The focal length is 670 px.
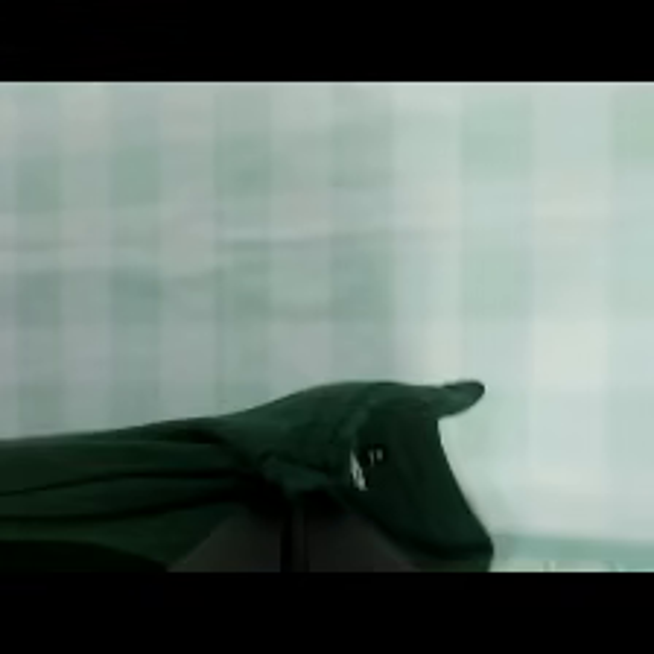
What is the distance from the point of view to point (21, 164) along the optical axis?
496 mm

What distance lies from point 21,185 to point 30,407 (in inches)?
6.49

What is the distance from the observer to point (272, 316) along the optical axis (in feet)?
1.447

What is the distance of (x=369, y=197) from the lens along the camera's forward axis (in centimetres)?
42.1

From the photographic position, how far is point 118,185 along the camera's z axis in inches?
18.60

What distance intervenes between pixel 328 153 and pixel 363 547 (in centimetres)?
33.3

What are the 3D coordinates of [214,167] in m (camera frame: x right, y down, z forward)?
(-0.047, -0.132, 0.450)

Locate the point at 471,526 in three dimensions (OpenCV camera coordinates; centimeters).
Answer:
(11.2, 9.8, 40.0)

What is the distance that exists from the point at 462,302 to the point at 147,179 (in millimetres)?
231

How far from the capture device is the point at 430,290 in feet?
1.344

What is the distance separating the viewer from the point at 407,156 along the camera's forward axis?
0.412m

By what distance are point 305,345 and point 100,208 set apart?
18.1 cm

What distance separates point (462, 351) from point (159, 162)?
9.52 inches

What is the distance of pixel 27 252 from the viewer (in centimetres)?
50.1

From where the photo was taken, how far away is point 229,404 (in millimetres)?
449

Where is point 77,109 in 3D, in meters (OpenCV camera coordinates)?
(-0.148, -0.182, 0.480)

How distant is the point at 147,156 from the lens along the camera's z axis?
46.5 cm

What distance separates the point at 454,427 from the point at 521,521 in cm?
6.6
